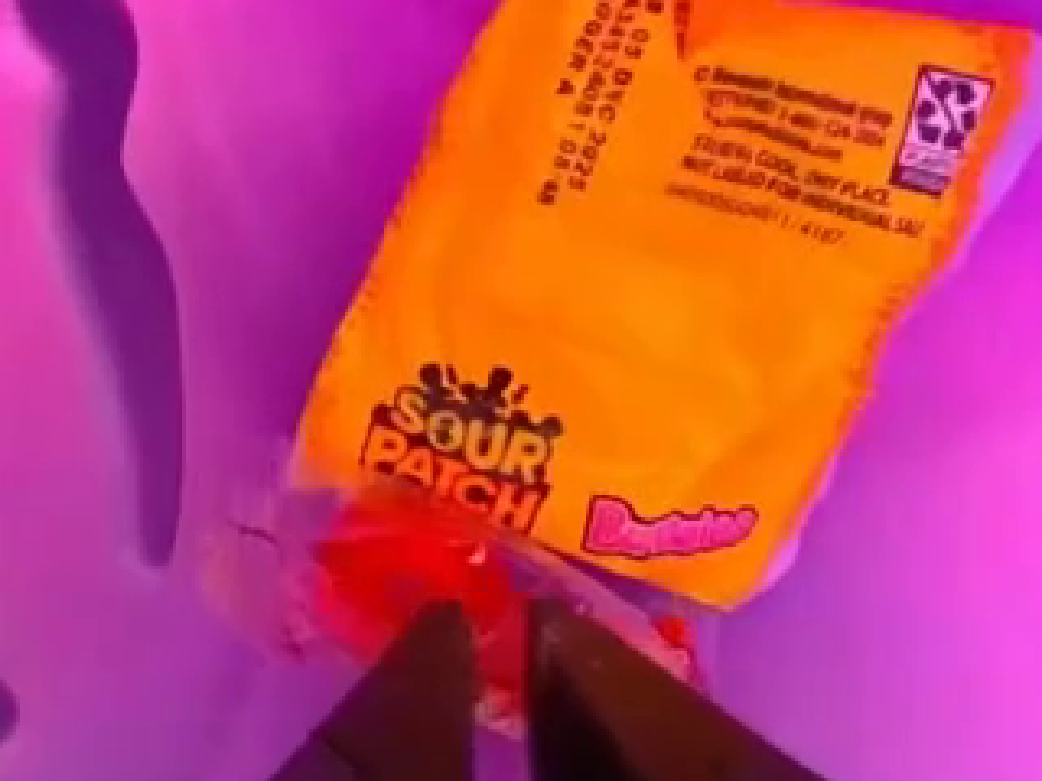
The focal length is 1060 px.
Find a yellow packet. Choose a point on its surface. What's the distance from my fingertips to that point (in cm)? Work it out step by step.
Where the fingertips would meet: pixel (507, 653), depth ≈ 10.9 cm
Yellow packet: pixel (659, 307), depth ≈ 10.8 cm
Forward = object depth − fingertip depth = 10.8 − 10.9 = -0.1 cm
Right of the fingertips ≈ 1.6 cm
Down from the fingertips ≈ -3.6 cm
Straight-line distance = √(forward² + right² + down²) = √((-0.1)² + 1.6² + (-3.6)²) = 3.9 cm
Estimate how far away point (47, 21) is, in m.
0.173
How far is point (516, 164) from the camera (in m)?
0.110
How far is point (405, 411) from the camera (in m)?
0.110
